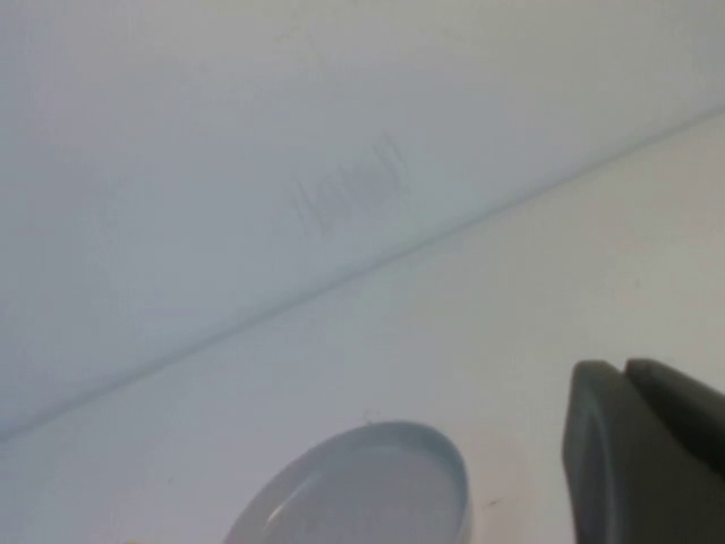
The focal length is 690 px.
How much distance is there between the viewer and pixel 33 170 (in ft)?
2.69

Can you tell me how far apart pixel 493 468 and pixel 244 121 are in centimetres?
53.9

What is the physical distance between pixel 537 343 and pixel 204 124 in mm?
483

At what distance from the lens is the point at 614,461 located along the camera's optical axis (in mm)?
85

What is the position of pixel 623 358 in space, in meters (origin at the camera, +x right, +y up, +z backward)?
(0.194, -0.053, -0.511)

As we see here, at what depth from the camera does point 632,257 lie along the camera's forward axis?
2.109ft

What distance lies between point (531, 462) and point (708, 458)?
38.4 centimetres

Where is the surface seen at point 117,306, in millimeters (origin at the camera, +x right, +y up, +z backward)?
(-317, -26, -902)

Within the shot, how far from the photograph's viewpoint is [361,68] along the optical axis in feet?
2.72

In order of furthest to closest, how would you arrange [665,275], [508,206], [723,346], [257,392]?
[508,206]
[257,392]
[665,275]
[723,346]

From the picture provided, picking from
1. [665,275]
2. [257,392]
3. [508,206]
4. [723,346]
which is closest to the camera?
[723,346]

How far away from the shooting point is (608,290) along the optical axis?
2.000 ft

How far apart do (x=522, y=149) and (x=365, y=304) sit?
291mm

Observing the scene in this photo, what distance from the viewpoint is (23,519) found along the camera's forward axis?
2.406ft

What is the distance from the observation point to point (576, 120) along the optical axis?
889 mm

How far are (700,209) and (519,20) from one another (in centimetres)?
32.8

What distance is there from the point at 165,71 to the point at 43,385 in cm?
44.9

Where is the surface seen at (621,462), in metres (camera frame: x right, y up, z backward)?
(0.031, -0.021, -0.083)

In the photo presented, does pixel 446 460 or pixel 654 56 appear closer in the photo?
pixel 446 460

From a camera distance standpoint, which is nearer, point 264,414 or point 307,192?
point 264,414

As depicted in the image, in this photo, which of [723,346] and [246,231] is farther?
[246,231]

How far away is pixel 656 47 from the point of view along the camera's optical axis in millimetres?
867

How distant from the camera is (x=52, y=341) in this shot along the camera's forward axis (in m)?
0.91
